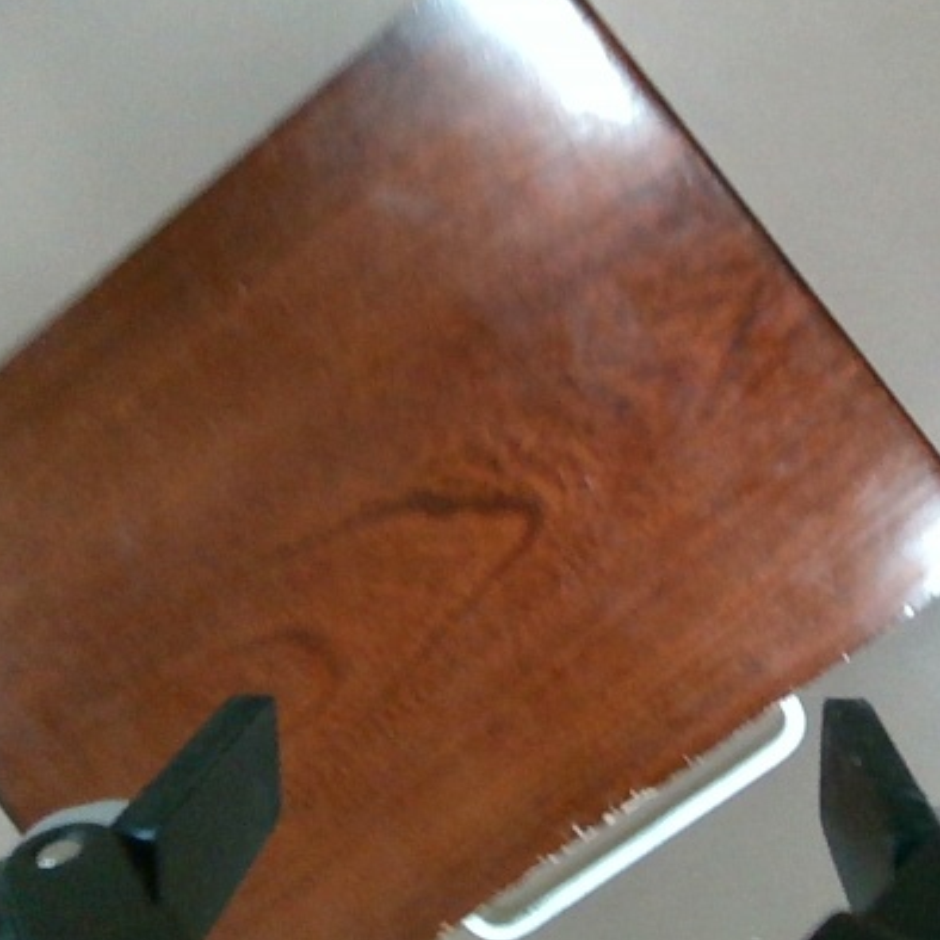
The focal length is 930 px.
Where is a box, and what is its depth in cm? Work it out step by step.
Location: (433, 459)
Edges: (10, 814), (761, 230)
Size in pixels = sqrt((761 - 10)**2 + (814 - 230)**2) = 951 px
True size ~ 34.1 cm
Depth = focal length * true size / size in pixels = 930 * 34.1 / 951 = 33.3 cm
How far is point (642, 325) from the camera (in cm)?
30.1
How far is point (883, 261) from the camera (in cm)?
49.7
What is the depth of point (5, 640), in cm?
33.4
